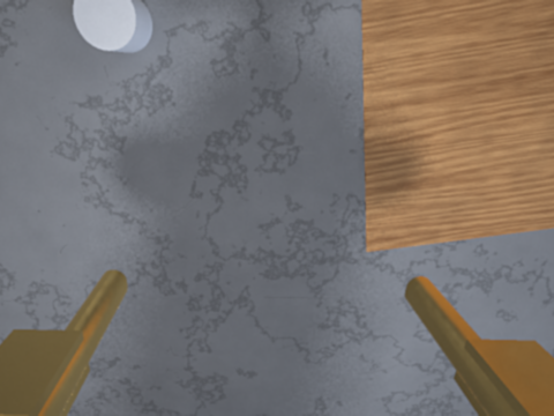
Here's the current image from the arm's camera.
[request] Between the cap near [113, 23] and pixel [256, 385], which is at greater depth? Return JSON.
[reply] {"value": "pixel [256, 385]"}
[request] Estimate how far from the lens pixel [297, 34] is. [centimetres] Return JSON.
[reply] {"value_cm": 19.2}
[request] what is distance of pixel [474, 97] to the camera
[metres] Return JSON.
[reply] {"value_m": 0.215}
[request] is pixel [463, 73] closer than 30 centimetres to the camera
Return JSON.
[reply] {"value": true}
